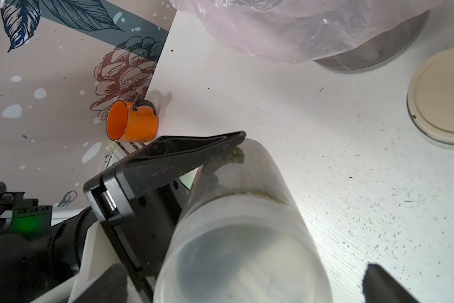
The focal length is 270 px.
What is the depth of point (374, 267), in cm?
9.0
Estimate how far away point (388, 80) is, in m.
0.381
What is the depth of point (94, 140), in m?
0.732
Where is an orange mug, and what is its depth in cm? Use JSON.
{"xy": [132, 120], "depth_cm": 59.5}
